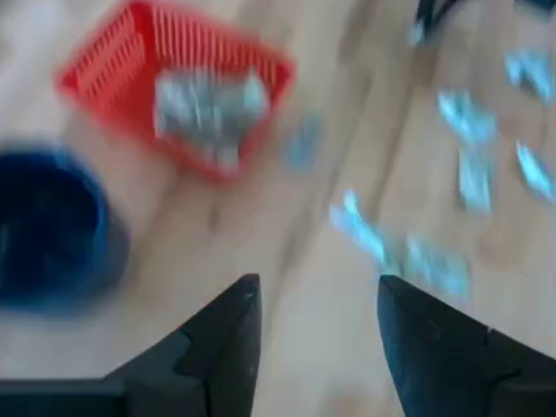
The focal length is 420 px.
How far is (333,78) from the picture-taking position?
0.404 m

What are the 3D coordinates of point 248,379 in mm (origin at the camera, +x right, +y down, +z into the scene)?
(-6, 35, 86)

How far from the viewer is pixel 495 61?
1.422 ft

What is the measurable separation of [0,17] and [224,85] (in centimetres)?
22.1

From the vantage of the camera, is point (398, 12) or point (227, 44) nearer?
point (227, 44)

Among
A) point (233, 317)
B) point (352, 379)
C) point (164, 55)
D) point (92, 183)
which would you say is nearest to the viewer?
point (233, 317)

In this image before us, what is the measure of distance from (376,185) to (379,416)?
0.186 m

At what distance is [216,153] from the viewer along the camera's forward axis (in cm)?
34.8

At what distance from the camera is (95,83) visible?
1.121 feet

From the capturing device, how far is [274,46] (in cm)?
41.0

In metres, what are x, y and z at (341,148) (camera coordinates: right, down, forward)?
(0.057, -0.053, 0.378)

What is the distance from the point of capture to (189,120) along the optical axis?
1.118 ft

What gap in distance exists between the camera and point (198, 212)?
13.50 inches

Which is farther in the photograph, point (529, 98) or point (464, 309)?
point (529, 98)

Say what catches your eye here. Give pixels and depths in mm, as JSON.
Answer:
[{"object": "basket", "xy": [176, 79], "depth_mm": 349}]

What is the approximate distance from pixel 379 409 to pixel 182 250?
191 millimetres

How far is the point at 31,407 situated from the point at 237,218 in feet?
1.017

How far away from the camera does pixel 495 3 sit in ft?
1.516
